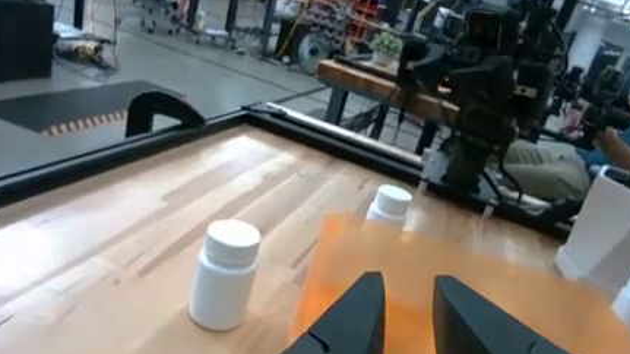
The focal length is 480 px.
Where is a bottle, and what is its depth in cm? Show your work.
Location: (228, 252)
Edge pixels: (214, 330), (235, 219)
Apparent span = √((235 − 214)² + (330 − 219)²) = 113 px
True span ≈ 7.9 cm
Depth = focal length × true span ÷ apparent span = 480 × 7.9 ÷ 113 = 33.6 cm
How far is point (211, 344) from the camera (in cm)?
31.9
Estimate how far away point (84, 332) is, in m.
0.293
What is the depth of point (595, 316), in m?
0.416
